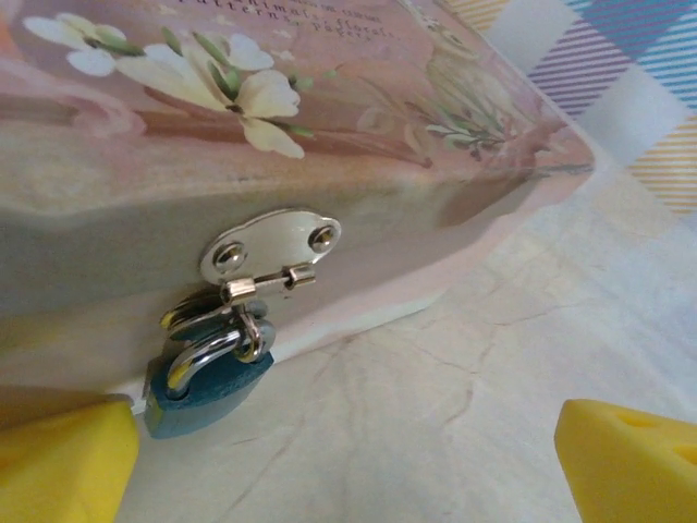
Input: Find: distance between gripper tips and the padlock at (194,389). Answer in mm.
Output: around 33 millimetres
